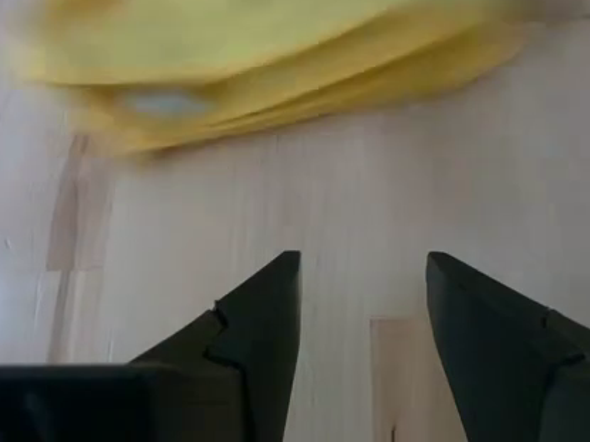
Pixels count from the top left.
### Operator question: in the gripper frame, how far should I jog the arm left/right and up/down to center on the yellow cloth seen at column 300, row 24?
Move the gripper 1.8 centimetres to the left and 5.5 centimetres up.

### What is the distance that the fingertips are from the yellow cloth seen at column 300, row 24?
Distance is 8.6 centimetres.

